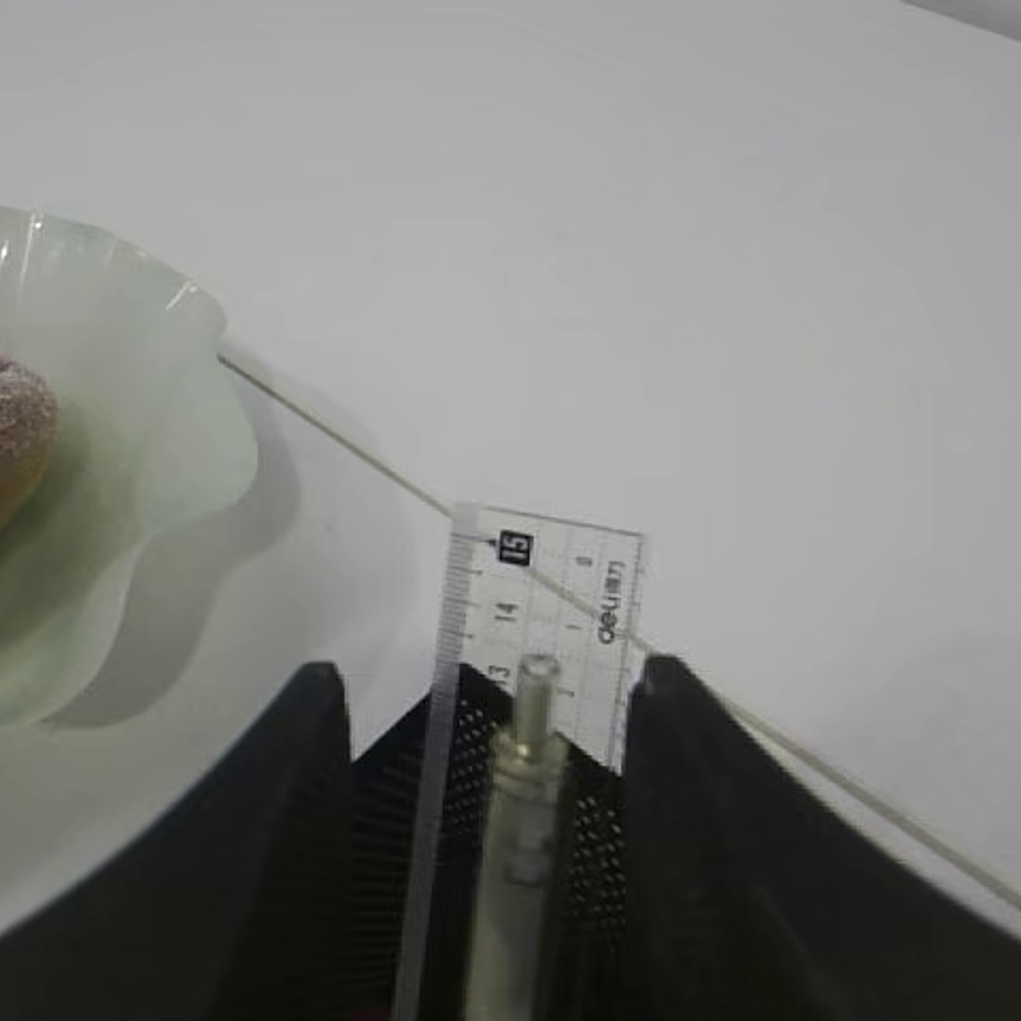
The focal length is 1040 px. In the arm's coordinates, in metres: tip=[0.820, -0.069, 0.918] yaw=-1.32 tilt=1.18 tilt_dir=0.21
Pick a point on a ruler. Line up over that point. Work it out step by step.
Ruler: at (520, 615)
Spot straight below the gripper: (452, 847)
Gap right in the image ≈ 0.009 m
Gap up in the image ≈ 0.028 m
Image right, in the arm's axes = (cos(yaw), sin(yaw)) = (cos(-1.32), sin(-1.32)) = (0.248, -0.969)
Image up, in the arm's axes = (-sin(yaw), cos(yaw)) = (0.969, 0.248)
Move = gap right × image right + gap up × image up = 0.009 × (0.248, -0.969) + 0.028 × (0.969, 0.248) = (0.029, -0.002) m
Target = tip + move = (0.820, -0.069) + (0.029, -0.002) = (0.849, -0.071) m
Distance to move = √(0.029² + (-0.002)²) = 0.029 m
Lined up to begin with (within 0.02 m)? 0.029 ≥ 0.02, so no
